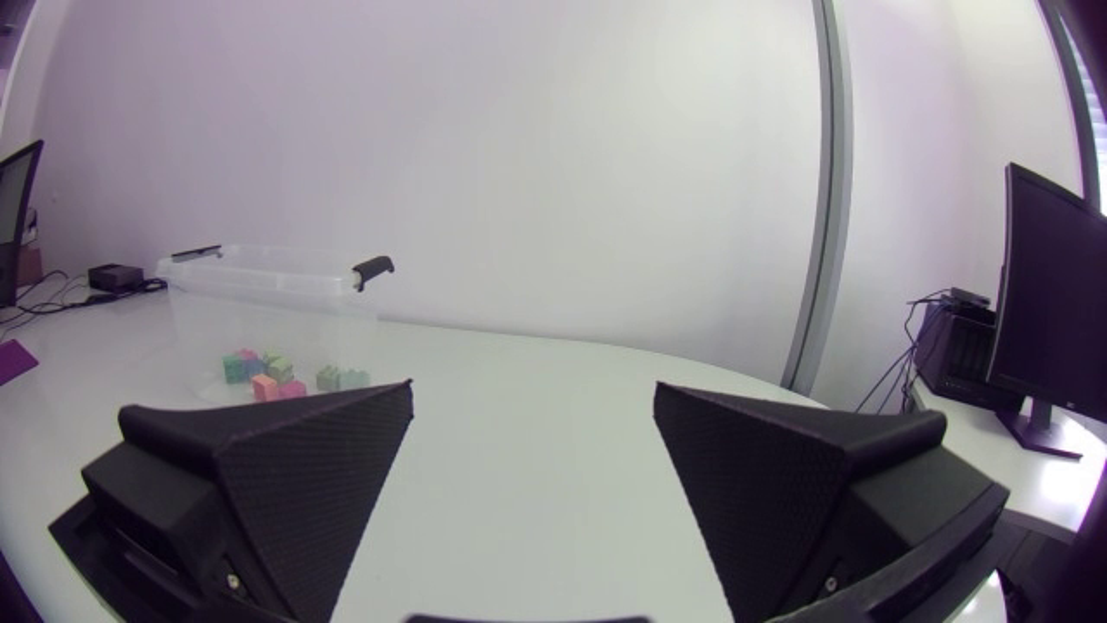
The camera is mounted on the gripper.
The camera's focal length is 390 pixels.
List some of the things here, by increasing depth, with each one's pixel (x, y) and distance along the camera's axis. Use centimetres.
- clear plastic storage box: [253, 322], 33.0 cm
- green cube: [234, 367], 34.3 cm
- green cube: [279, 369], 34.7 cm
- green cube: [327, 379], 35.4 cm

